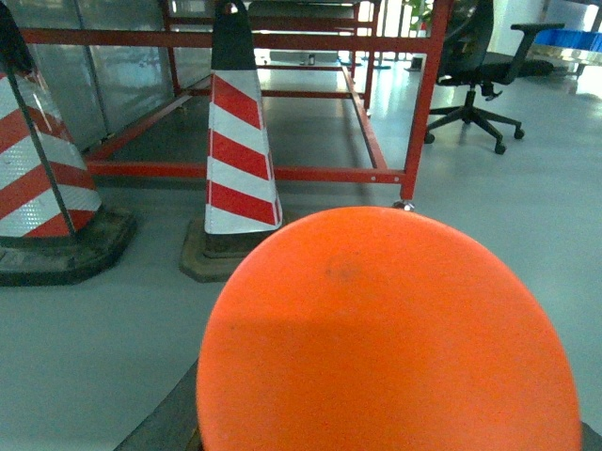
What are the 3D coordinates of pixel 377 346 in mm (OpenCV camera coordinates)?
(12, 20, 67)

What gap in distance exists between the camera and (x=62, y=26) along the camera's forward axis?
1.44 metres

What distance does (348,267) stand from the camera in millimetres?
73

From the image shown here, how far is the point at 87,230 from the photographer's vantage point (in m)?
1.07

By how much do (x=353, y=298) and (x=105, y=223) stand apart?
122.6 cm

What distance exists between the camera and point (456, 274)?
7.0 cm

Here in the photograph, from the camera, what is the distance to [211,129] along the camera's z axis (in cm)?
93.4

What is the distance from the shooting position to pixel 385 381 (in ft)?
0.21

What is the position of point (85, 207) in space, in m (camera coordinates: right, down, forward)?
(-0.625, -0.076, 1.059)

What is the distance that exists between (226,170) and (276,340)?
0.94 meters

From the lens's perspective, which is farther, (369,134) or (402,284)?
(369,134)

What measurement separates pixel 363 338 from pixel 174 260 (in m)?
1.10

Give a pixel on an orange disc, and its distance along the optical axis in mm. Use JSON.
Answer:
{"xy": [386, 338], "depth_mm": 67}

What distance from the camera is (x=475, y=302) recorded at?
6.9 cm

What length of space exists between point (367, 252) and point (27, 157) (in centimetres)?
109.6

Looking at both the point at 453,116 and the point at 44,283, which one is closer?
the point at 44,283

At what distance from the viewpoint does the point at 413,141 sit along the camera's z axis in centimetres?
124.7

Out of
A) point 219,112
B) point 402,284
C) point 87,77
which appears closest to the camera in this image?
point 402,284
